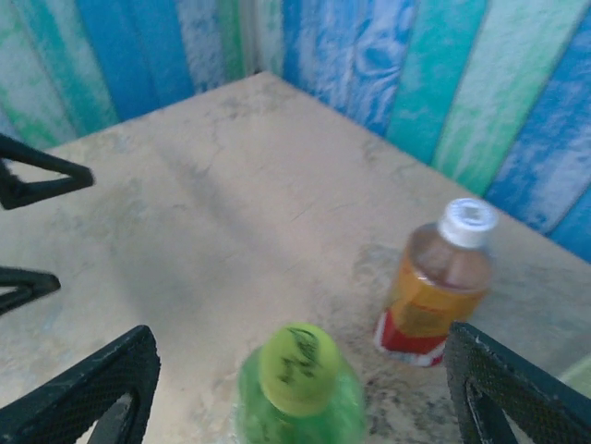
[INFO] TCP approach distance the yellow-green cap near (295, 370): 2.3cm
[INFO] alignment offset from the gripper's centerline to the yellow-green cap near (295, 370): left 0.2cm; down 3.8cm
